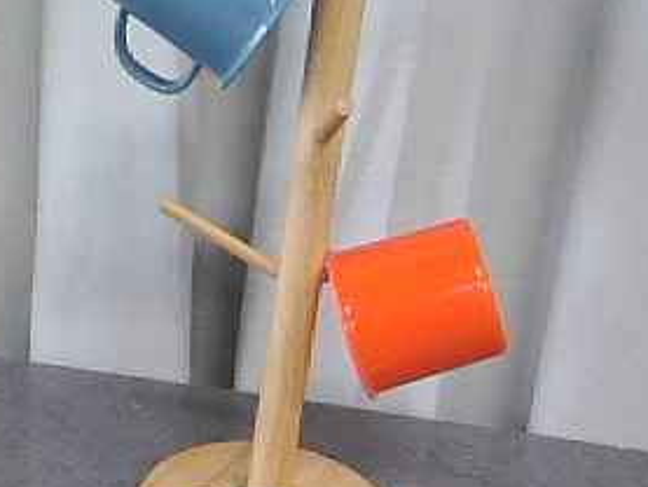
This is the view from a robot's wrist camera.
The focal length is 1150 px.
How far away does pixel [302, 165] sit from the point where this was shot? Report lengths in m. 0.507
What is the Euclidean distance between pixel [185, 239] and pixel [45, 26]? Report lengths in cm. 14.7
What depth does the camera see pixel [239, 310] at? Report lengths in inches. 28.7
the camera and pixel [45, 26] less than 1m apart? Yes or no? Yes.
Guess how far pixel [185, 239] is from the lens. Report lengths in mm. 688
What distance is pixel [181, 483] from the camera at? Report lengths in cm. 58.1
